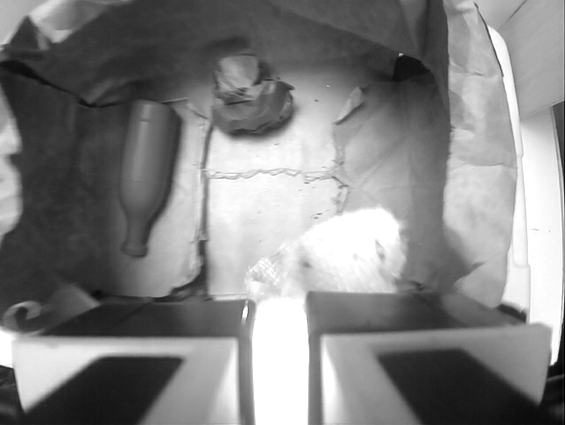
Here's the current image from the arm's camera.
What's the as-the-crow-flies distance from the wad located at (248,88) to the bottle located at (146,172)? 94 millimetres
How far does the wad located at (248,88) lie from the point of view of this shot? 175 millimetres
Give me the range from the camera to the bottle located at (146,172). 208 millimetres
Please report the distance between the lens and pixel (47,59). 174 millimetres
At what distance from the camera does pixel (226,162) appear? 219 millimetres
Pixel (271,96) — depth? 180 millimetres
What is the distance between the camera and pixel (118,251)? 220 millimetres
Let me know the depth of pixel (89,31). 170 millimetres
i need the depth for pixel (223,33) 192 millimetres
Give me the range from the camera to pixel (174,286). 214 millimetres
